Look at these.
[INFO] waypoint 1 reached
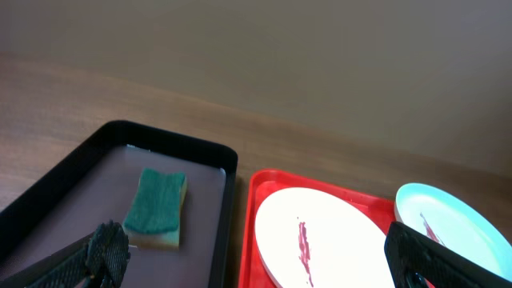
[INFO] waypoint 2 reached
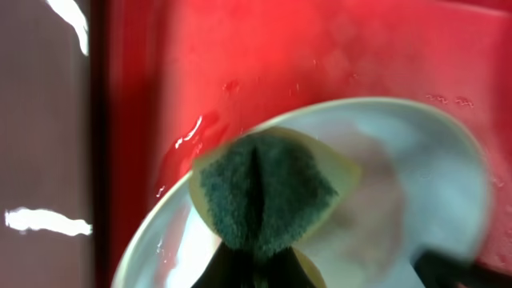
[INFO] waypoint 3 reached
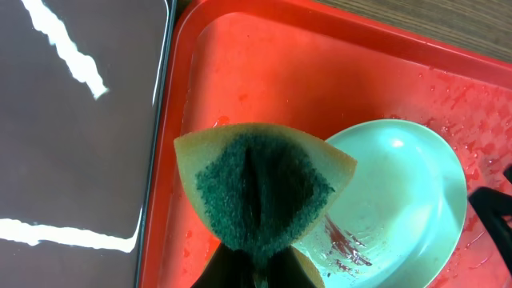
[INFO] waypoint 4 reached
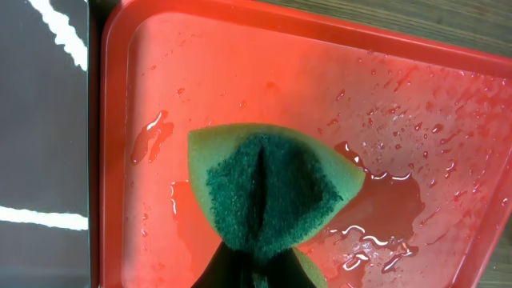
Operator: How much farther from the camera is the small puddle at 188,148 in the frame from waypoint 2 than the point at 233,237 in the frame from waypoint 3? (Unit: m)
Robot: 0.071
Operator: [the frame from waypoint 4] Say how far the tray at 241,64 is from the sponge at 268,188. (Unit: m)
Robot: 0.157
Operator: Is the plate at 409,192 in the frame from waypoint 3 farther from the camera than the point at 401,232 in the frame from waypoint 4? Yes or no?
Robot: no
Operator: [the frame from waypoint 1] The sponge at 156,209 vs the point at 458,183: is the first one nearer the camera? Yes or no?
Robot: yes
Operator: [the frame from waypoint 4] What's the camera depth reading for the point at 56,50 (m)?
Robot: 0.184
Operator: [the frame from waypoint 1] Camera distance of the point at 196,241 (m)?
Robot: 0.278
